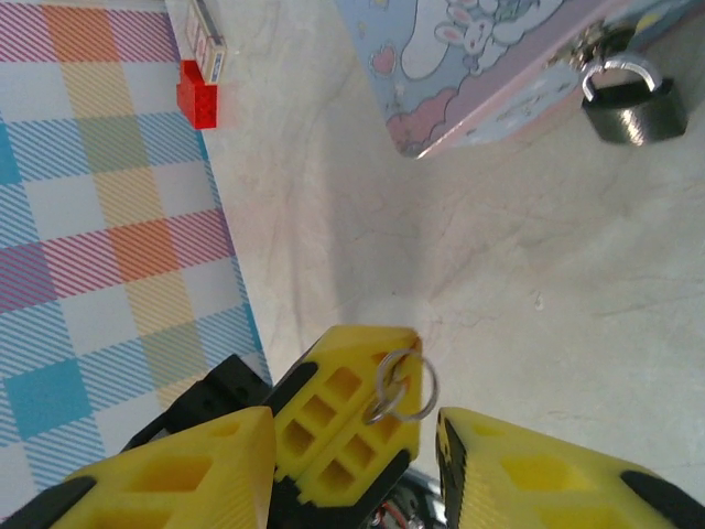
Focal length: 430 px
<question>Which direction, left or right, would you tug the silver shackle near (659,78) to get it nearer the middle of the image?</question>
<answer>left</answer>
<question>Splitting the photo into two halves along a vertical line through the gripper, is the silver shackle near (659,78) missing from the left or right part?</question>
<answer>left</answer>
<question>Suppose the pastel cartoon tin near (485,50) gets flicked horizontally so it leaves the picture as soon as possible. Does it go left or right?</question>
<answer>right</answer>
